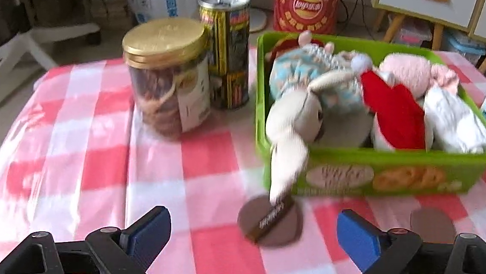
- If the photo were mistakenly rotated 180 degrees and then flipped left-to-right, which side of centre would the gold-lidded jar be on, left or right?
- left
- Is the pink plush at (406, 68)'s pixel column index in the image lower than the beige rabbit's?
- no
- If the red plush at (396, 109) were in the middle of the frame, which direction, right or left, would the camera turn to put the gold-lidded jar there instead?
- left
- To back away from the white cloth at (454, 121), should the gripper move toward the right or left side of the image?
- left
